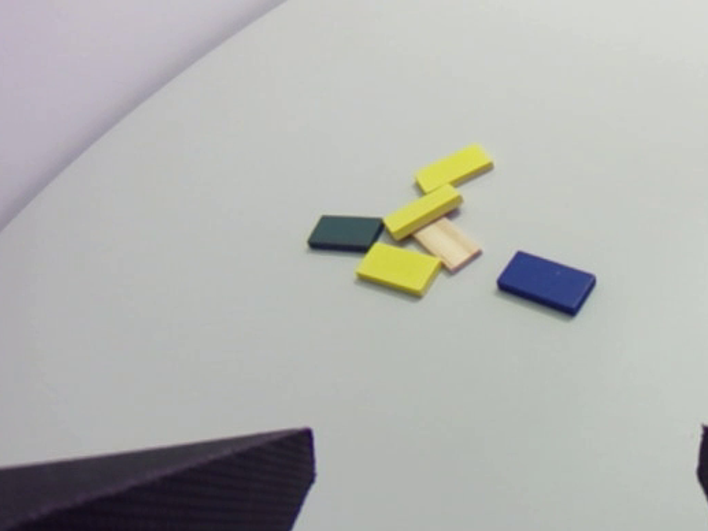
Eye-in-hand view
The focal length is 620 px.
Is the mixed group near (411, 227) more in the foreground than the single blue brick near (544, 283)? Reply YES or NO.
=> NO.
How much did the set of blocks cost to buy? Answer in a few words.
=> Can't tell from the photo.
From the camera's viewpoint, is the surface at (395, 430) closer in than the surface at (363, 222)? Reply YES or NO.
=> YES.
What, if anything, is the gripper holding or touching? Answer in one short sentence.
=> The gripper isn't holding or touching any of the blocks.
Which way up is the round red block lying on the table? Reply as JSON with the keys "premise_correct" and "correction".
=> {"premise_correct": false, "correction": "There is no round red block; the blocks in view are all rectangular, and none is red."}
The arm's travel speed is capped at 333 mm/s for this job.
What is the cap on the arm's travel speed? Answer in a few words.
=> 333 mm/s
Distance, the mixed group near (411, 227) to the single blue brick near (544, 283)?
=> The real-world distance between the mixed group near (411, 227) and the single blue brick near (544, 283) is approximately 8.2cm.
